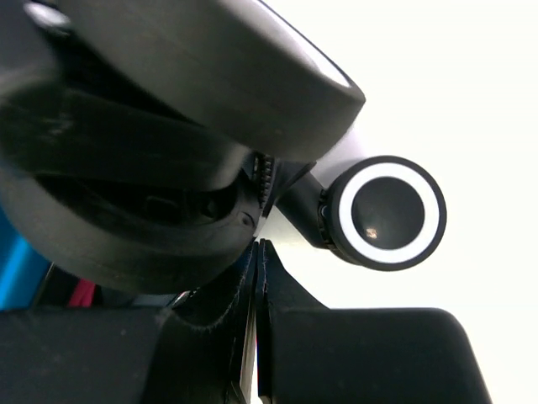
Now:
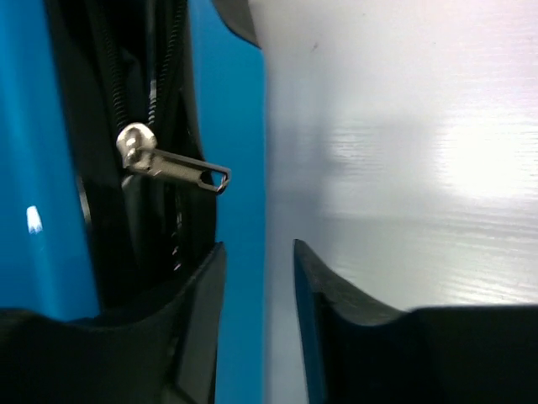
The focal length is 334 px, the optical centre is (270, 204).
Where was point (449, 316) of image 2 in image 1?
on the gripper
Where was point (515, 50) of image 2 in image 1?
out of view
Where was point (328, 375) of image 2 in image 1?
on the gripper
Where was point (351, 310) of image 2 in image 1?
on the gripper
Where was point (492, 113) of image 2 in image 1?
out of view
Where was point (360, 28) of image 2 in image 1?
out of view
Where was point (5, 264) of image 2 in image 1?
out of view
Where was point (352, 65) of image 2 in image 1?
out of view
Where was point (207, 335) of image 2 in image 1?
on the gripper
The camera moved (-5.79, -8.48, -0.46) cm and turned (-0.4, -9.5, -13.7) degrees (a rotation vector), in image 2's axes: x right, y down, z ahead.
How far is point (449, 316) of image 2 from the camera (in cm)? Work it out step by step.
Same point in image 1: it moves with the camera, so can't triangulate
Estimated depth ≈ 3.2 cm
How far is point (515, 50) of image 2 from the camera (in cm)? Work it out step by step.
Same point in image 1: out of view, so can't triangulate
Estimated depth ≈ 17.4 cm
